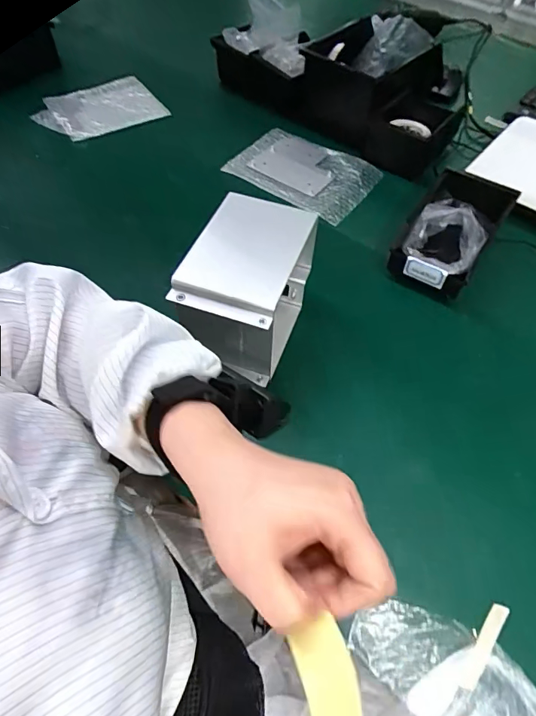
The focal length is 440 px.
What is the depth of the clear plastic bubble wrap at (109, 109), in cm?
78.3
